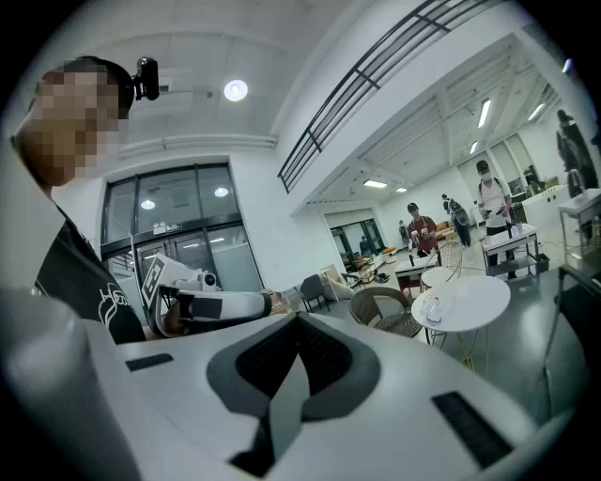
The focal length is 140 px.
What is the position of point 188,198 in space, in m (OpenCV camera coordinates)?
(-2.644, -1.060, 2.756)

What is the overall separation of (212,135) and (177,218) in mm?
2186

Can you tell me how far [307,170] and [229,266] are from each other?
263.2 cm

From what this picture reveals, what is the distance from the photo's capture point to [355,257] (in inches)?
187.45

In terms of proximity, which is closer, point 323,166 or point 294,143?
point 323,166

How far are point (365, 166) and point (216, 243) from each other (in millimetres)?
3639

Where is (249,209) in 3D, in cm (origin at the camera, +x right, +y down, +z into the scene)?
(-122.5, -80.7, 324.6)

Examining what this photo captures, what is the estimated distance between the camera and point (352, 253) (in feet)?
15.84

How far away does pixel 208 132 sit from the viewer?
2656mm

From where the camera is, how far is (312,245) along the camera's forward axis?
3782 mm

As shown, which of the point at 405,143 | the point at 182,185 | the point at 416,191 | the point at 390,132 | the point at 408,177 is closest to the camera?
the point at 390,132

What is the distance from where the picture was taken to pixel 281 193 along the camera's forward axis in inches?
147.85

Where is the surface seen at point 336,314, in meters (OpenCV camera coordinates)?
(0.641, 1.250, 2.314)

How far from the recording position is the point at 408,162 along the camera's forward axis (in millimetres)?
3119

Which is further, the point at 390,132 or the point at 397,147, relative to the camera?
the point at 397,147

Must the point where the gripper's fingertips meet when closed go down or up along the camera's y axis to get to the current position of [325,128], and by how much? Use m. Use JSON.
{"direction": "up", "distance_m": 2.229}

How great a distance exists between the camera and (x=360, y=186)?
396.3 cm

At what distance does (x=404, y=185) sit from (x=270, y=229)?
17.877ft

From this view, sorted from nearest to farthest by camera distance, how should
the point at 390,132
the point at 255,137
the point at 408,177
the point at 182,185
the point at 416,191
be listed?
1. the point at 390,132
2. the point at 182,185
3. the point at 255,137
4. the point at 408,177
5. the point at 416,191

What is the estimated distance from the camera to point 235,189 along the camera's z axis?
3343 mm

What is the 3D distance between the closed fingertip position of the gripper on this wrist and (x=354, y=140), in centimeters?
242.1

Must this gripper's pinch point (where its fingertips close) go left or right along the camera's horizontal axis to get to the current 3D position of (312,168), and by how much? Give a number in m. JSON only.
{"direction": "right", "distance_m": 0.241}

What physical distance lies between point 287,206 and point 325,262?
1.83 metres

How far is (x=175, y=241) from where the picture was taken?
2.41 metres

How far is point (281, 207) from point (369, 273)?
11.275ft

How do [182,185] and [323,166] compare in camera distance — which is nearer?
[323,166]

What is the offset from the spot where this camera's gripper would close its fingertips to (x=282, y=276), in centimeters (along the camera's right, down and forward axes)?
(-40.8, 70.6, 307.2)
